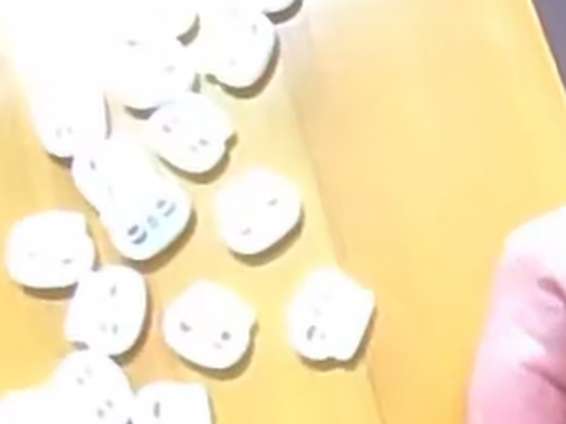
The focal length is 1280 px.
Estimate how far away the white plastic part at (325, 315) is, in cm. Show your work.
Edges: (330, 267), (330, 362)
Actual size ≈ 2.5 cm
Size in pixels = 362 - 267 = 95 px
Distance from the camera = focal length × actual size / size in pixels = 1280 × 2.5 / 95 = 33.7 cm
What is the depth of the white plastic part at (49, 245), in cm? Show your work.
Edges: (4, 250), (96, 250)
Actual size ≈ 2.5 cm
Size in pixels = 96 - 4 = 92 px
Distance from the camera = focal length × actual size / size in pixels = 1280 × 2.5 / 92 = 34.8 cm
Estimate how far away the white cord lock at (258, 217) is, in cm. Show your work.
Edges: (257, 169), (257, 256)
Actual size ≈ 2.4 cm
Size in pixels = 256 - 169 = 87 px
Distance from the camera = focal length × actual size / size in pixels = 1280 × 2.4 / 87 = 35.3 cm
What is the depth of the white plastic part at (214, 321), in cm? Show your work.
Edges: (161, 323), (255, 323)
Actual size ≈ 2.5 cm
Size in pixels = 255 - 161 = 94 px
Distance from the camera = focal length × actual size / size in pixels = 1280 × 2.5 / 94 = 34.0 cm
